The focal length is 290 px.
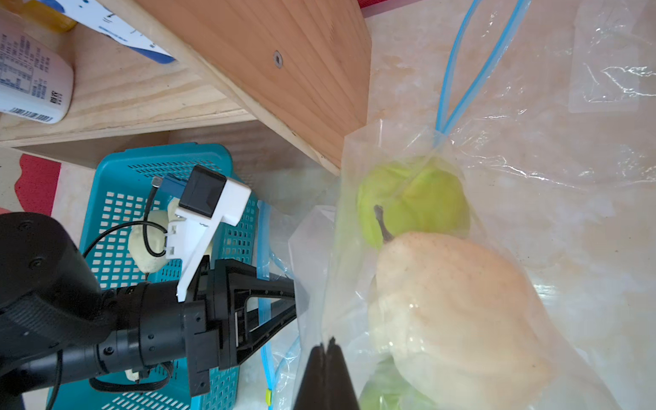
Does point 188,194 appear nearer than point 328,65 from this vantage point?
Yes

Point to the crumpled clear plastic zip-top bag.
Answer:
(487, 165)

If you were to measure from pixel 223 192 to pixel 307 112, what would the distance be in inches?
3.55

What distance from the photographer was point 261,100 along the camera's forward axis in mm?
174

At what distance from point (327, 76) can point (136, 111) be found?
166 millimetres

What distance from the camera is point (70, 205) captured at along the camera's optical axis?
2.075 ft

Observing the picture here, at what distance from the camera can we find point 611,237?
0.892 feet

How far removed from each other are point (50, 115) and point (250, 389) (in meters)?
0.36

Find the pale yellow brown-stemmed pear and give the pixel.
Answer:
[455, 320]

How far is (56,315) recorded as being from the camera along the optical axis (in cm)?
15.5

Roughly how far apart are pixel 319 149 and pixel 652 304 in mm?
315

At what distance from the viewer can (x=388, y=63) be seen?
0.39m

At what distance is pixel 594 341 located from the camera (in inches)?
10.39

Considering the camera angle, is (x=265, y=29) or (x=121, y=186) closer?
(x=265, y=29)

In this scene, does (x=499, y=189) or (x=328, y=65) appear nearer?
(x=328, y=65)

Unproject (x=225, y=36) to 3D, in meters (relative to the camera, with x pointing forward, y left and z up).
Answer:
(0.145, 0.053, 0.081)

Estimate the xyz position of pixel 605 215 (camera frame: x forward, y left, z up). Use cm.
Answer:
(27.6, -26.2, -0.9)

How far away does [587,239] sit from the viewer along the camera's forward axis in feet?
0.91

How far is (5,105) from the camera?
0.24 m
